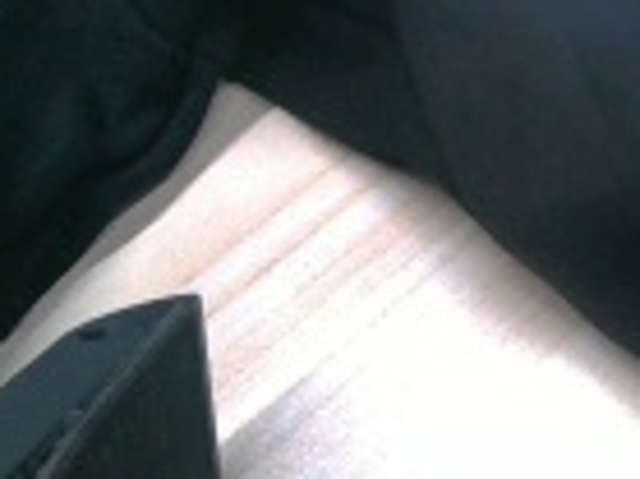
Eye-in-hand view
the black T-shirt at (531, 57) to the spot at (75, 52) dist: 5.3 cm
camera-to-spot at (269, 315) distance: 11.8 cm
the spot at (2, 168) distance from viewpoint: 11.1 cm
